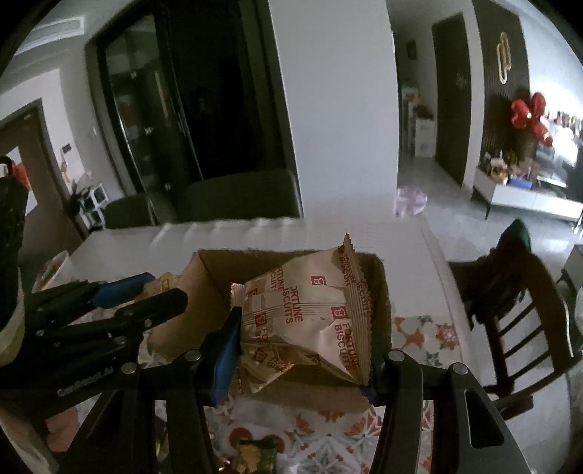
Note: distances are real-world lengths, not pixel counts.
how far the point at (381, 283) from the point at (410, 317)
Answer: About 16.9 centimeters, straight-line.
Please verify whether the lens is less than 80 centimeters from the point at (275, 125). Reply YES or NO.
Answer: NO
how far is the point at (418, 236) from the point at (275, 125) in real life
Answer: 110.7 centimeters
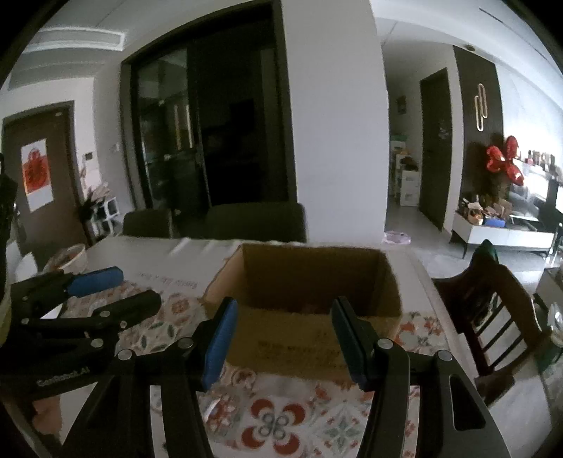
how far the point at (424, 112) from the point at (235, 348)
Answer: About 362.7 centimeters, straight-line.
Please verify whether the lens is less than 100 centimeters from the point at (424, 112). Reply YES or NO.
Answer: NO
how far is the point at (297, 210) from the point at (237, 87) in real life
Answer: 122.9 centimeters
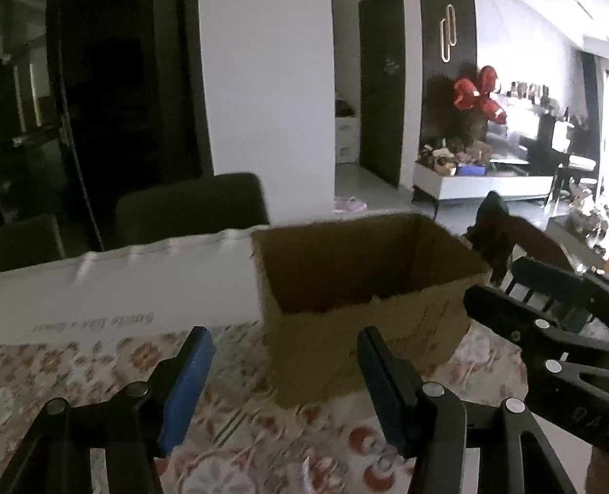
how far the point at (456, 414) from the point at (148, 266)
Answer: About 59.7 centimeters, straight-line.
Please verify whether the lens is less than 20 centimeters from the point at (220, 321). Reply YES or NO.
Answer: NO
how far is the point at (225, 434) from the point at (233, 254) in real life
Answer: 36.5 centimeters
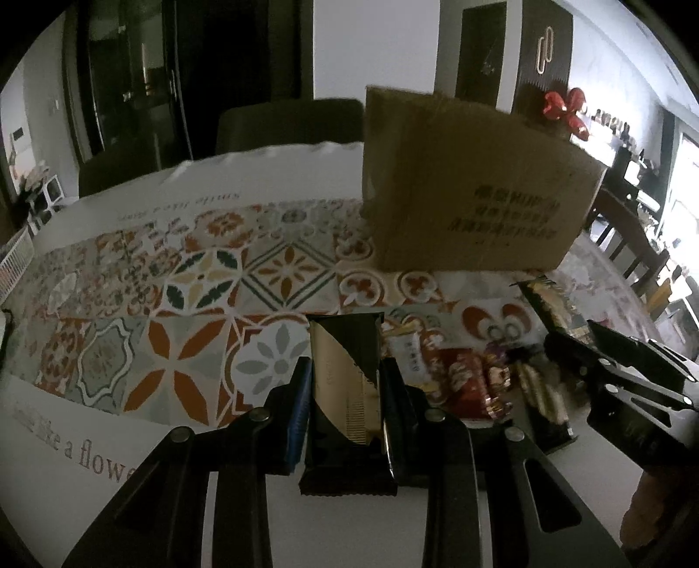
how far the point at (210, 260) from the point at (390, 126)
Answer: About 21.4 centimeters, straight-line.
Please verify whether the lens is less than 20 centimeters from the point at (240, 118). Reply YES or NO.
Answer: NO
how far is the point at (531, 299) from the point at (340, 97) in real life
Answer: 129.5 centimeters
